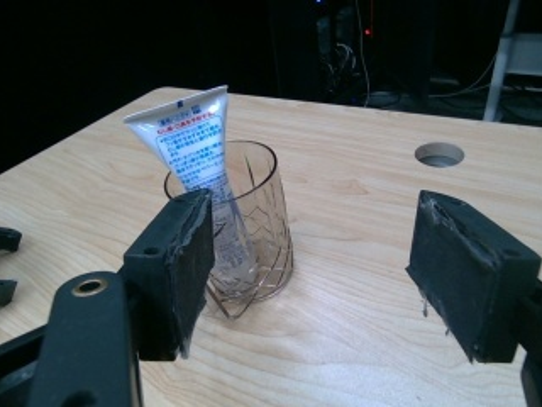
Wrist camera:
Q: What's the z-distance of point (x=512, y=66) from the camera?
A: 138.4 cm
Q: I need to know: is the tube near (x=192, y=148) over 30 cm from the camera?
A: Nope
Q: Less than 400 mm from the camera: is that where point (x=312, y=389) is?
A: Yep
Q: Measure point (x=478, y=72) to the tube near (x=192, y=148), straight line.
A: 193.5 cm
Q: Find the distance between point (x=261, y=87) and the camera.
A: 153.0 cm
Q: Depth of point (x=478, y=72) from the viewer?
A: 173.1 cm
